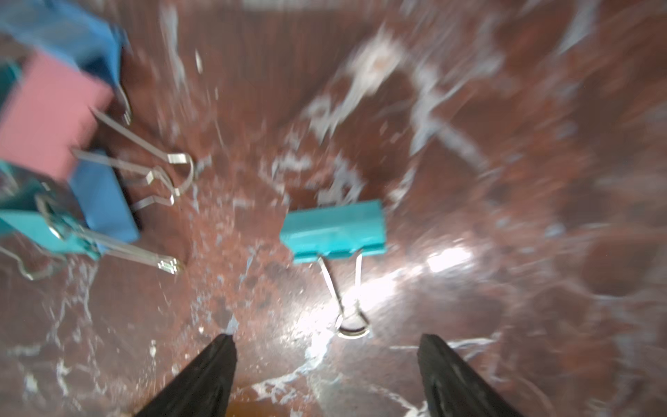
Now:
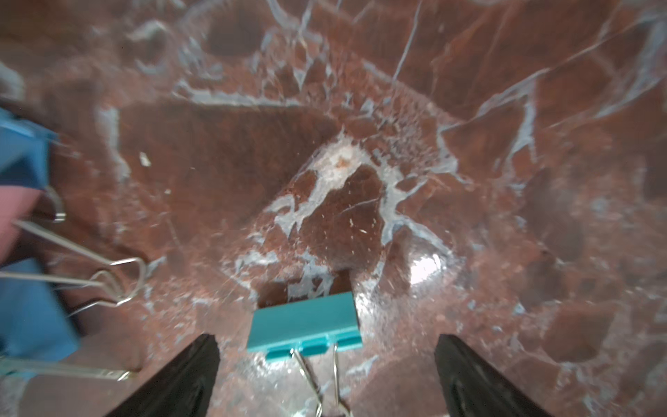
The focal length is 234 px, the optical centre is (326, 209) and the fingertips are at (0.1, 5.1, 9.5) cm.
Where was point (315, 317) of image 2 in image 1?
[342, 223]
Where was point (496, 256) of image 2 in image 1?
[533, 171]
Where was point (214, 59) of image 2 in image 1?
out of view
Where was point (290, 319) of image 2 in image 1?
[319, 223]
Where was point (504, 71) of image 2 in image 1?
out of view
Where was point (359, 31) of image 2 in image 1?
out of view
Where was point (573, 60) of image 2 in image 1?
out of view
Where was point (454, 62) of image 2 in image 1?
out of view
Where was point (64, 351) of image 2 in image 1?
[128, 236]
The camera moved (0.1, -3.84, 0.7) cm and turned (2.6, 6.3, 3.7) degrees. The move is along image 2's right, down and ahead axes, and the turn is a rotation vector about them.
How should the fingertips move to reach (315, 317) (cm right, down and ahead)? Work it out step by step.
Match in image 1: (342, 223)
Lens distortion: small
Corrected for the turn = (342, 223) rotated by (-2.6, -6.3, -3.7) degrees = (317, 233)
Shift in y = 233 − 317 = -84 px
Pixels from centre = 233 − 209 = 24 px
Depth = (focal length × move down − pixels from centre × move ahead) / shift = (234 × (-3.84) − 24 × 0.7) / (-84) = (-898.56 − 16.8) / (-84) = -915.36 / (-84) = 10.9 cm
Right of the camera ≈ -0.5 cm
Down from the camera ≈ 4.7 cm
Offset = (right, down, depth) − fingertips = (-0.5, 4.7, 10.9) − (0.1, 5.1, 9.5) = (-0.6, -0.4, 1.4) cm
Between the fingers? maybe
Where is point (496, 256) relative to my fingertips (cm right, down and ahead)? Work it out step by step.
Match in image 1: (533, 171)
Lens distortion: small
Corrected for the turn = (533, 171) rotated by (-2.6, -6.3, -3.7) degrees = (488, 173)
Shift in y = 173 − 256 = -83 px
Pixels from centre = 173 − 209 = -36 px
Depth = (focal length × move down − pixels from centre × move ahead) / shift = (234 × (-3.84) − (-36) × 0.7) / (-83) = (-898.56 − (-25.2)) / (-83) = -873.36 / (-83) = 10.5 cm
Right of the camera = (x − centre x) × depth / focal length = (496 − 326) × 10.5 / 234 = 7.6 cm
Down from the camera = (y − centre y) × depth / focal length = (256 − 209) × 10.5 / 234 = 2.1 cm
Offset = (right, down, depth) − fingertips = (7.6, 2.1, 10.5) − (0.1, 5.1, 9.5) = (7.5, -3.0, 1.0) cm
Between the fingers? no
